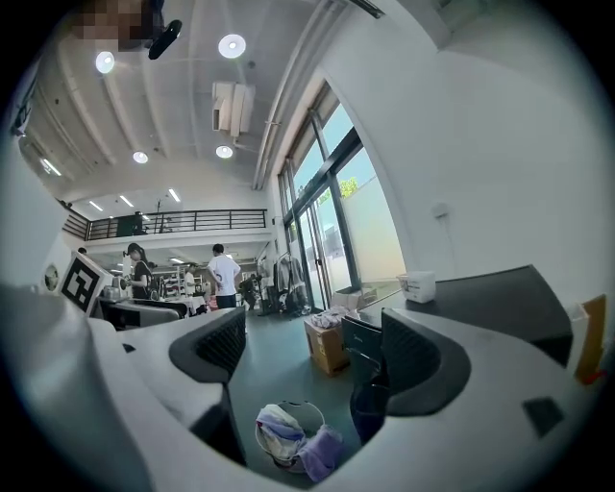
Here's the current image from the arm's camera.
the surface at (349, 347) or the surface at (283, 281) farther away:
the surface at (283, 281)
the surface at (231, 288) z distance from camera:
2.32 m
range the surface at (283, 281) to the surface at (314, 119):
3.68 m
larger camera distance the surface at (314, 119) or the surface at (375, 193):
the surface at (314, 119)
the surface at (424, 146) depth value:
0.77 m
the surface at (313, 276) distance to camera:
3.19 m
d(the surface at (349, 347), the surface at (231, 288)):
2.49 m
